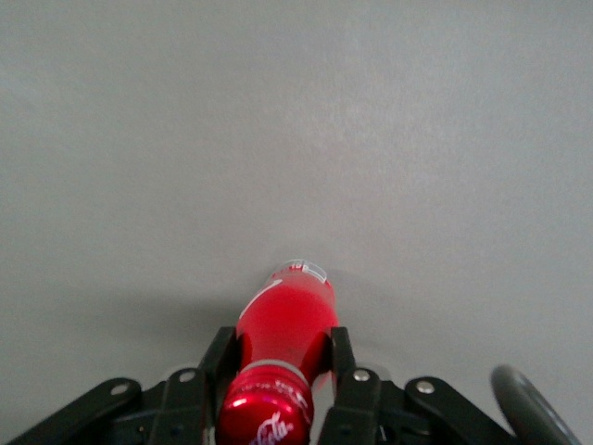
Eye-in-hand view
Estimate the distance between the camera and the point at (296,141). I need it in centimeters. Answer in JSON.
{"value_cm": 30.7}
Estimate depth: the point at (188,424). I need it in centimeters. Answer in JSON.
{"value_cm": 8.9}
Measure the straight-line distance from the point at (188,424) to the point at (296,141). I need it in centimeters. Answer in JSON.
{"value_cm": 25.0}
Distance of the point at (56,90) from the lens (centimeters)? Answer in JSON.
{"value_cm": 30.2}
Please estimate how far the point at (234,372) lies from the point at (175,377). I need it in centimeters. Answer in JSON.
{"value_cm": 3.9}
